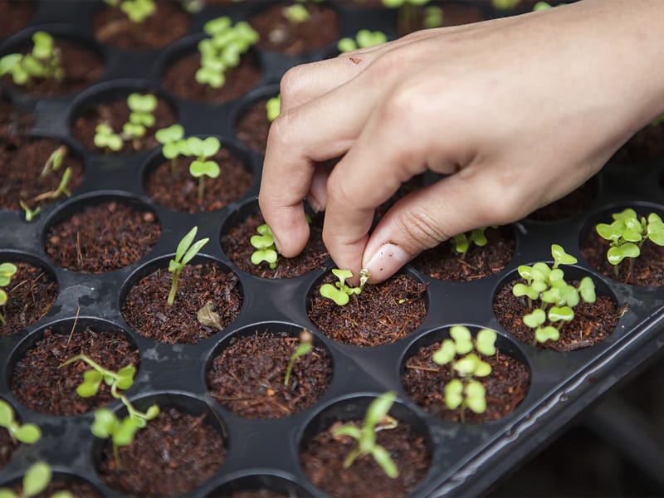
The sprout at pixel 369,434 and point 619,285: which is further from the camera? Reply in plain English. Looks like point 619,285.
How far is the round tray cell at pixel 65,380 from where the picture was taken? Reply in plain English. Depth: 38.2 centimetres.
Estimate how far from the lens the young plant at pixel 551,295 is. Reply in plain English. Roughly 37.9 centimetres from the viewpoint.
How much farther off is point 21,89 than point 476,69? Reply in plain English. 13.6 centimetres behind.
Where along the depth axis is point 64,51, counting from the camera? Reply in plain English. Somewhere near 51.1 centimetres.
